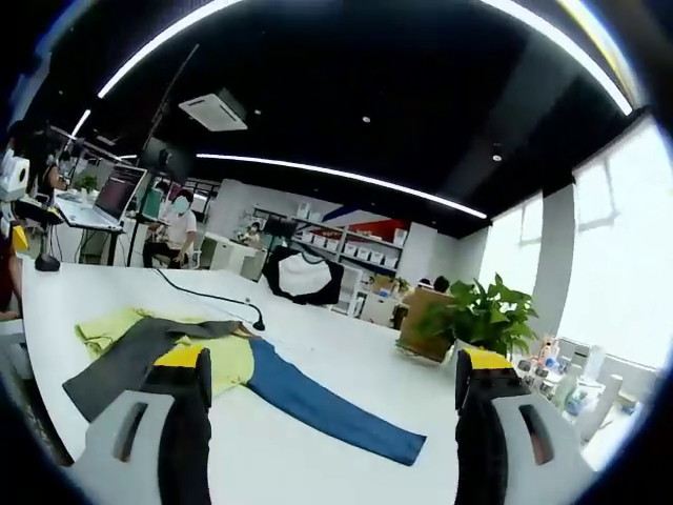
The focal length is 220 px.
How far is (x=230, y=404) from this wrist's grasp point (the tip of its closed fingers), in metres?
0.268

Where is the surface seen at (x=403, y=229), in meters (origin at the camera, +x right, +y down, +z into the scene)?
(1.688, -0.531, 5.248)

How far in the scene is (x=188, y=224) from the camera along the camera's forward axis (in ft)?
6.761

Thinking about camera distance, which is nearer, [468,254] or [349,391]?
[349,391]

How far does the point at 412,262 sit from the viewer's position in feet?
16.534

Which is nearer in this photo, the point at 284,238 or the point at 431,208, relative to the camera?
the point at 284,238

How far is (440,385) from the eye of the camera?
49.8 centimetres

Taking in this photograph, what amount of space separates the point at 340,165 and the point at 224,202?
12.230ft

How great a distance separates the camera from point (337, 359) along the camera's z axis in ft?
1.820

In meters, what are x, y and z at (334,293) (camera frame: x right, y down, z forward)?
(0.003, 0.229, 1.209)

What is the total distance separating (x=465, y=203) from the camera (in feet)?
11.833

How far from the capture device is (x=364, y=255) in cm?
521.1

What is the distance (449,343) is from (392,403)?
459 millimetres

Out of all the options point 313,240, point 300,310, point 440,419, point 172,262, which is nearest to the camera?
point 440,419

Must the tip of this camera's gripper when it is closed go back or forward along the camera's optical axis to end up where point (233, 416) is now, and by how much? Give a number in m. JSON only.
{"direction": "forward", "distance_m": 0.096}

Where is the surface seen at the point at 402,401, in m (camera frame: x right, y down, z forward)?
(0.150, 0.332, 0.393)

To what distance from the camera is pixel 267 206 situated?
5.679m

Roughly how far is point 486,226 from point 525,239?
60.82 inches

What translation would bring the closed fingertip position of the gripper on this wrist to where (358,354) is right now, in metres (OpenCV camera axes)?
(0.063, 0.265, 0.512)

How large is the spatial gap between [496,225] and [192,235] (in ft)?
15.591

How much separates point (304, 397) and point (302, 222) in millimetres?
5398

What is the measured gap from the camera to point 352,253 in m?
5.252

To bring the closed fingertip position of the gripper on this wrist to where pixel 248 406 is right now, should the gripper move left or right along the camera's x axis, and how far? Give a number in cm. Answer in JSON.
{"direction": "left", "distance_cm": 14.3}

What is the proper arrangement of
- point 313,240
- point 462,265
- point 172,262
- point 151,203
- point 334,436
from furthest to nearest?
point 313,240, point 462,265, point 172,262, point 151,203, point 334,436

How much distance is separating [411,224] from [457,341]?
4.980 m

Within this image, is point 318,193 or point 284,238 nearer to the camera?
point 284,238

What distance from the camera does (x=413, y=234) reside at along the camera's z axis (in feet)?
17.085
